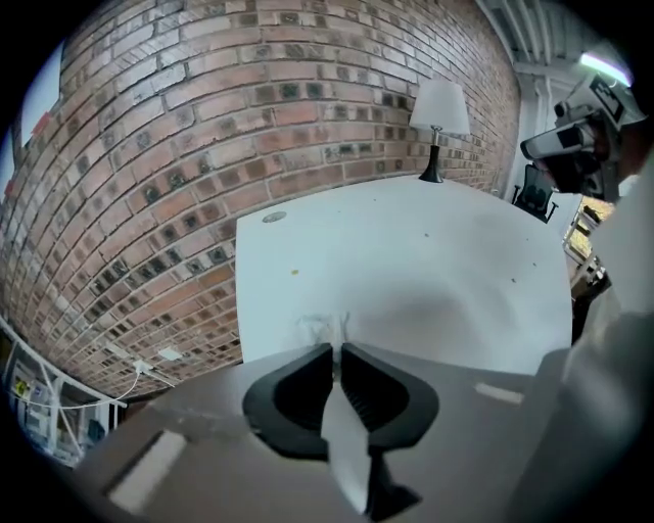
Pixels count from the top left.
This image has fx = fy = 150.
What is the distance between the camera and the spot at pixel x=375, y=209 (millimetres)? 307 millimetres
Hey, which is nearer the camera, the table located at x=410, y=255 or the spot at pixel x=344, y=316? The spot at pixel x=344, y=316
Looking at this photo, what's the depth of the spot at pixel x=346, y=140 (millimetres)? 389 millimetres
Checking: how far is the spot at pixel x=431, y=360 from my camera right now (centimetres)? 9.9 centimetres
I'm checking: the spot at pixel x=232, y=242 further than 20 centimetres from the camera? Yes
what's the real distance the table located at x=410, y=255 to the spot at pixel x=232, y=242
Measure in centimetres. 45.3 centimetres
